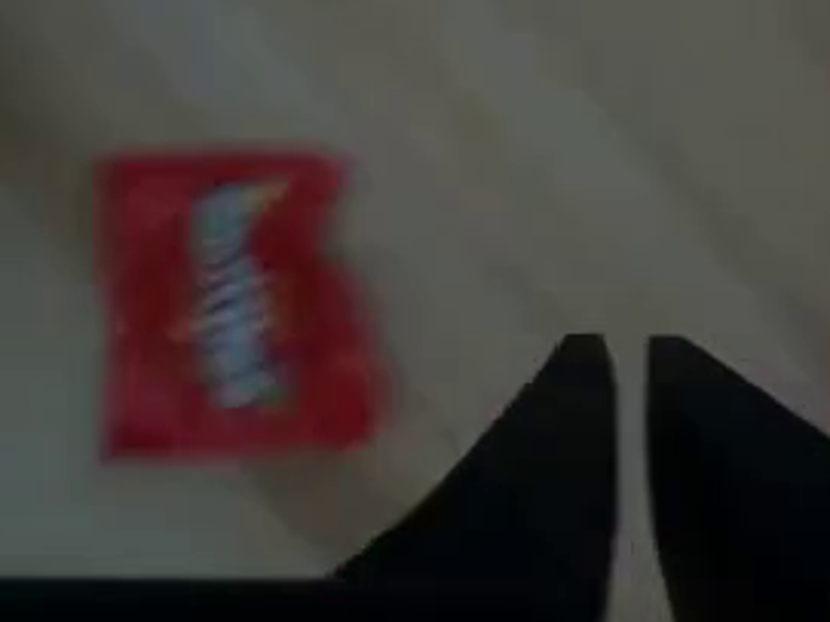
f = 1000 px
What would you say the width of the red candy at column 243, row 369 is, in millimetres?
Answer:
66 mm
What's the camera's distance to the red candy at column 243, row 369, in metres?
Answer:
0.270 m
